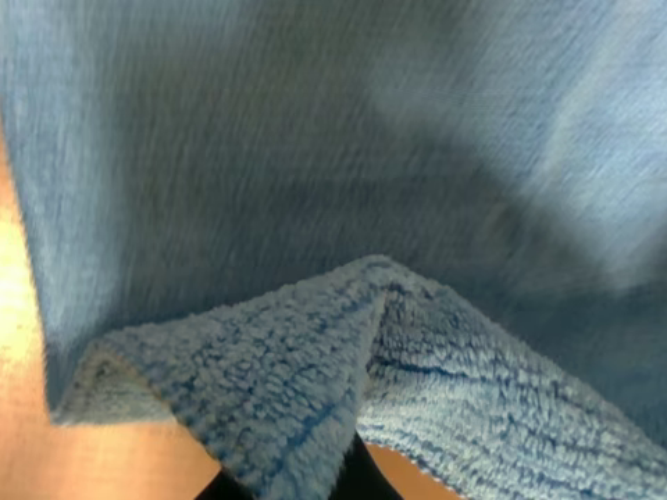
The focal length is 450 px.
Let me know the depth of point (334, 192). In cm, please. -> roughly 12.4 cm
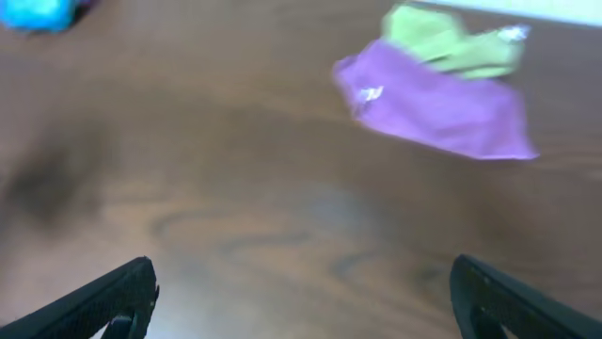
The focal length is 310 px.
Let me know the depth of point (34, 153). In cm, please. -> roughly 45.1 cm
